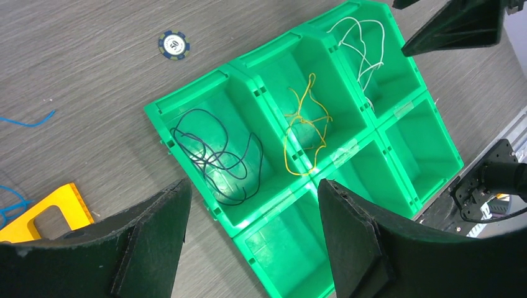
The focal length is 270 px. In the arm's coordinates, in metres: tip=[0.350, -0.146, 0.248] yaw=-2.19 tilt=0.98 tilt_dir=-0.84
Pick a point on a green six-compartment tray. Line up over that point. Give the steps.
Green six-compartment tray: pixel (155, 112)
Where the gripper would land: (207, 173)
Error right in the image ≈ -0.065 m
Error up in the image ≈ 0.072 m
Image right, in the arm's axes = (cos(yaw), sin(yaw)) = (cos(-2.19), sin(-2.19)) = (-0.580, -0.814)
Image up, in the arm's axes = (-sin(yaw), cos(yaw)) = (0.814, -0.580)
Move = error right × image right + error up × image up = -0.065 × (-0.580, -0.814) + 0.072 × (0.814, -0.580) = (0.096, 0.011) m
New position = tip + move = (0.350, -0.146) + (0.096, 0.011) = (0.446, -0.135) m
Distance to move = √(0.096² + 0.011²) = 0.097 m
Already lined up (within 0.02 m)? 0.097 ≥ 0.02, so no
